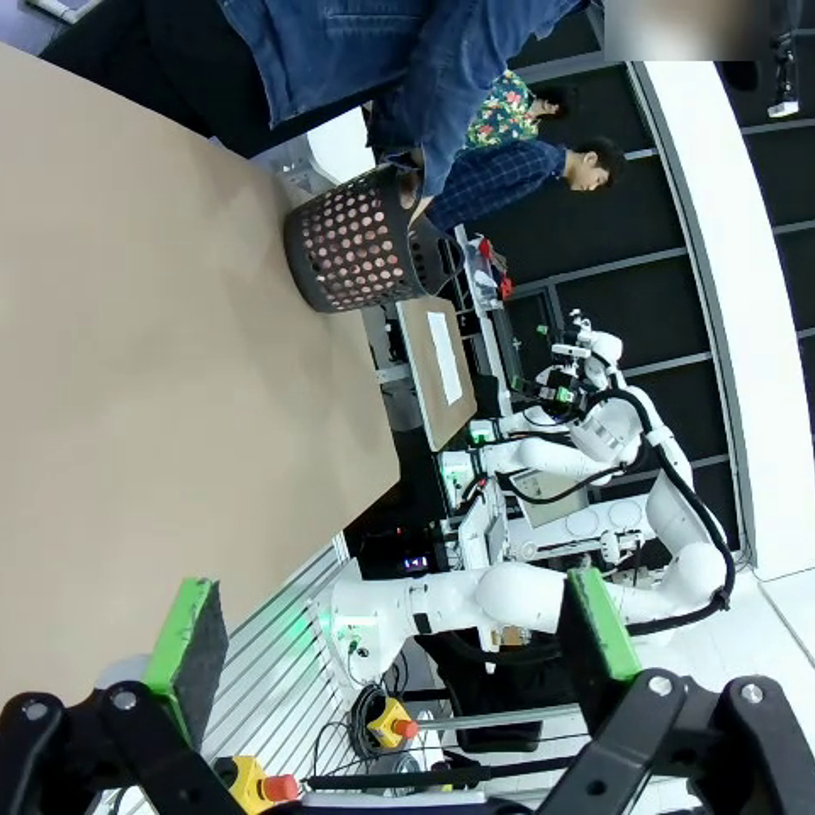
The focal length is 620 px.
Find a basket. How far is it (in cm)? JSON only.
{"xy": [354, 250], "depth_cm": 91.3}
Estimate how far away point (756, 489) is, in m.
4.210
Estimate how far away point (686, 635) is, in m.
3.957
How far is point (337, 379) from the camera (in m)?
1.048
